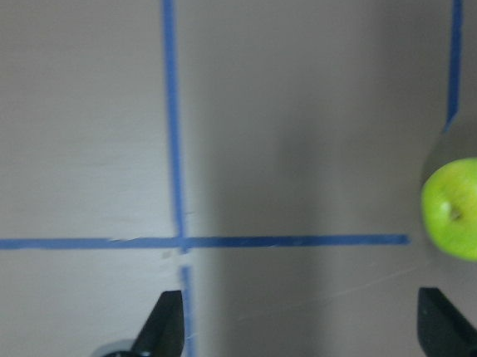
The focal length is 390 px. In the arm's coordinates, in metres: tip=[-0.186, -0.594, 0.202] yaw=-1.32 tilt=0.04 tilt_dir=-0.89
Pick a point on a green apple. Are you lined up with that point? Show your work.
Green apple: pixel (475, 198)
Spot straight below the gripper: (275, 196)
Gap right in the picture ≈ 0.173 m
Gap up in the picture ≈ 0.002 m
Picture right, in the arm's axes = (cos(yaw), sin(yaw)) = (cos(-1.32), sin(-1.32)) = (0.248, -0.969)
Picture up, in the arm's axes = (-sin(yaw), cos(yaw)) = (0.969, 0.248)
Move = gap right × picture right + gap up × picture up = 0.173 × (0.248, -0.969) + 0.002 × (0.969, 0.248) = (0.045, -0.167) m
New position = tip + move = (-0.186, -0.594) + (0.045, -0.167) = (-0.141, -0.761) m
Length of the move = √(0.045² + (-0.167)²) = 0.173 m
Lined up (within 0.02 m)? 0.173 ≥ 0.02, so no
